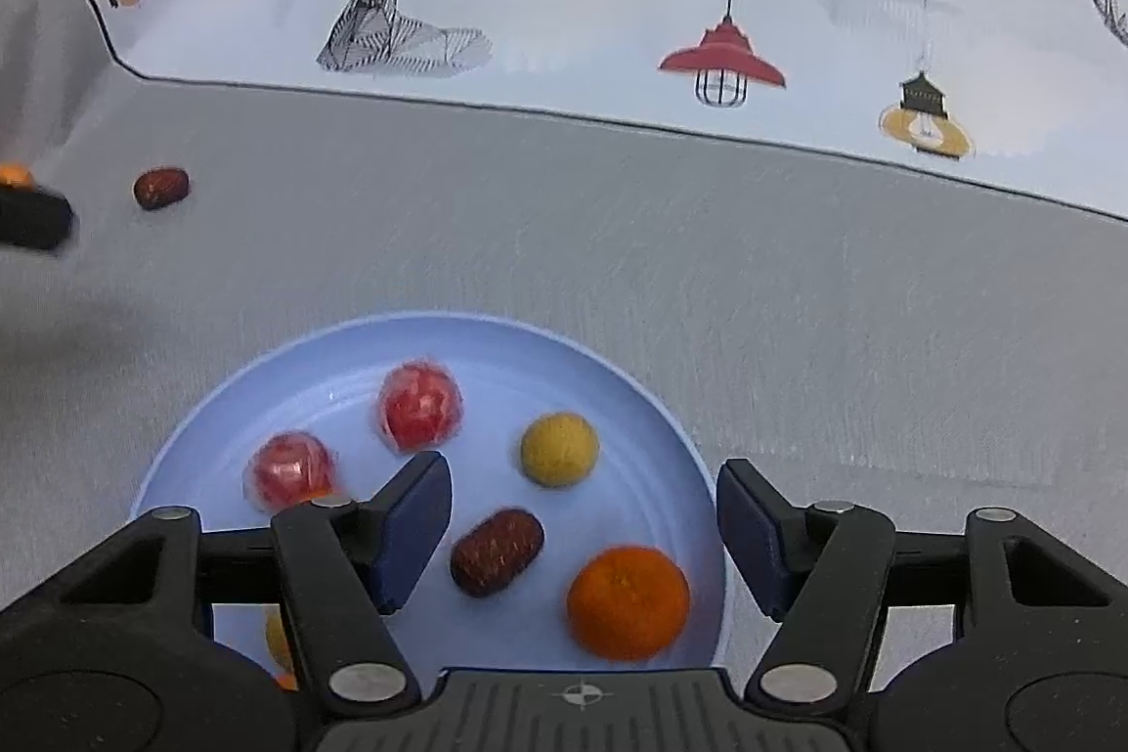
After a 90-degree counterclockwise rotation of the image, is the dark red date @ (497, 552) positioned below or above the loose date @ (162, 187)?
above
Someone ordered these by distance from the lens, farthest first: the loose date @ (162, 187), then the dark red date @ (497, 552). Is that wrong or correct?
correct
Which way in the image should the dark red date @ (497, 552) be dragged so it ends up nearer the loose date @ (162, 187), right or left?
left
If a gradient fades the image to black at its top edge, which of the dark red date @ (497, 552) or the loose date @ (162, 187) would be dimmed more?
the loose date
